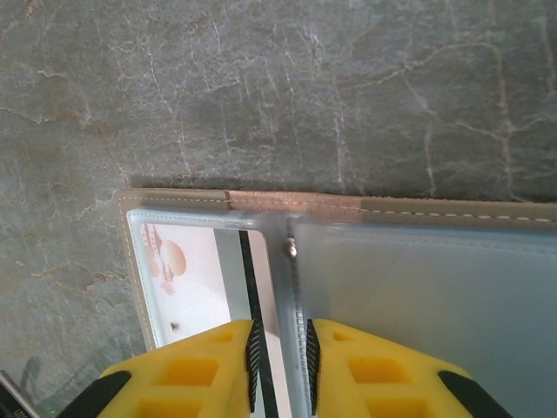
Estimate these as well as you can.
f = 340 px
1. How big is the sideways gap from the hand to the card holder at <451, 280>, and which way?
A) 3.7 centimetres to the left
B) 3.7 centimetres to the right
B) 3.7 centimetres to the right
